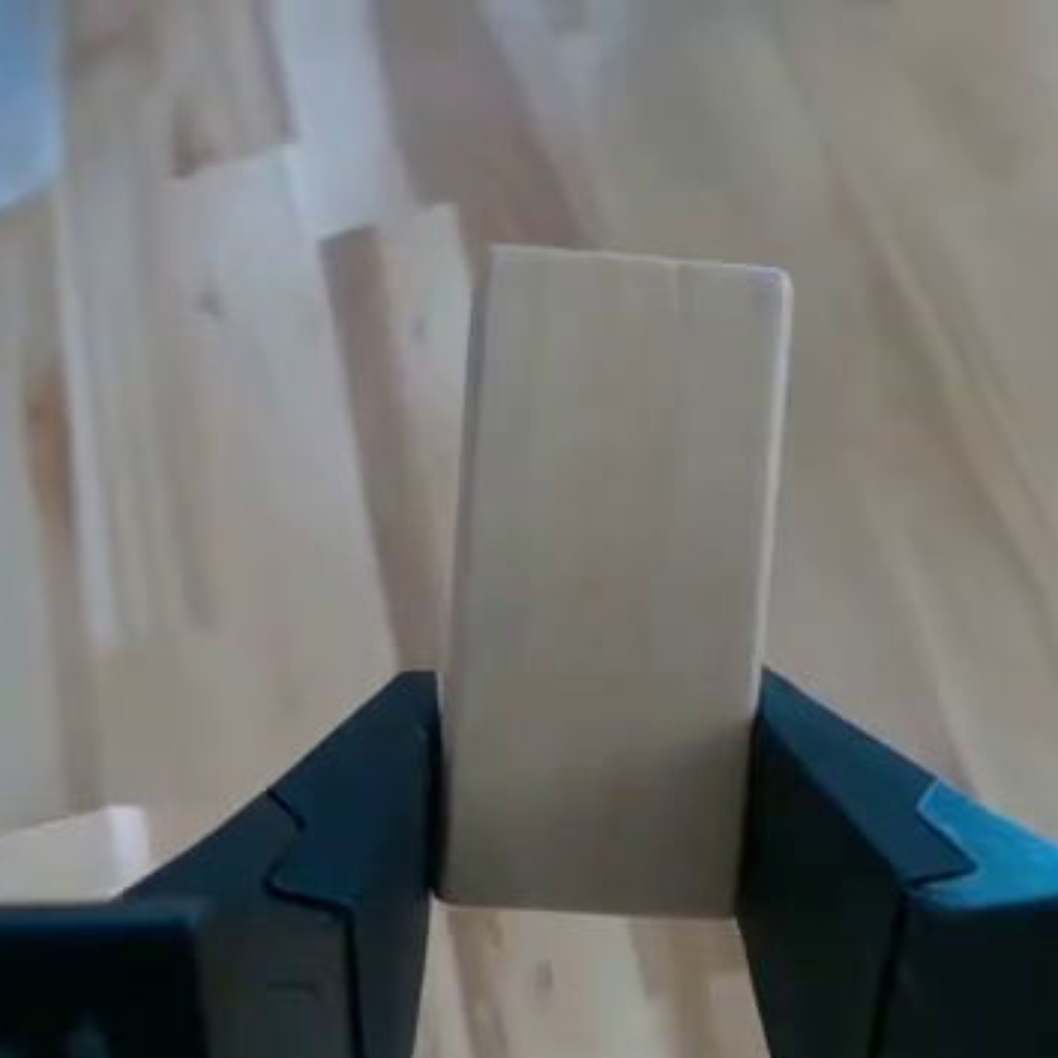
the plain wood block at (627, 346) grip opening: 28 mm
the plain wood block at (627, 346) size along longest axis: 60 mm
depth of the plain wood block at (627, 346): 89 mm
